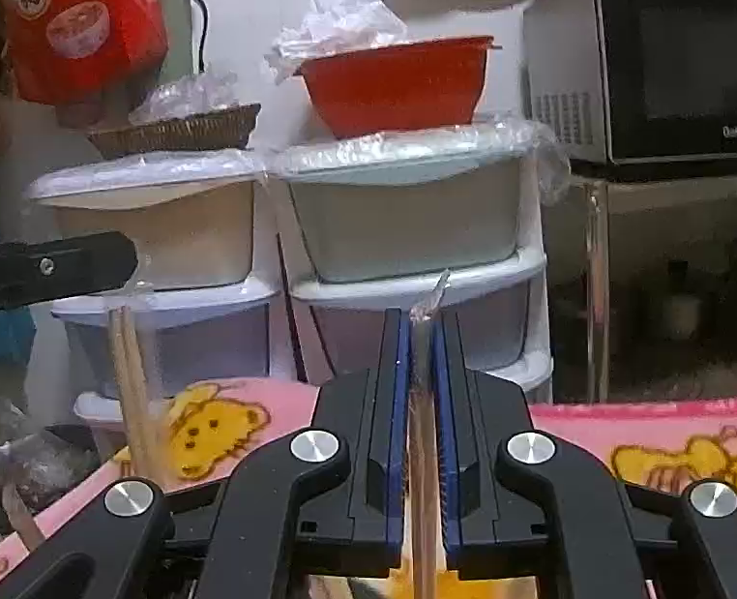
Query: how far away is the surface at (223, 522) from the camera in this shot
Use a full sentence.
Result: The surface at (223, 522) is at a depth of 0.073 m.
Query: The surface at (581, 152) — depth? Use a full sentence.
Result: From where the picture was taken, the surface at (581, 152) is about 0.789 m away.
Query: Along the viewing direction, how far away is the surface at (168, 371)? Use a full sentence.
Result: From the look of it, the surface at (168, 371) is 0.820 m from the camera.
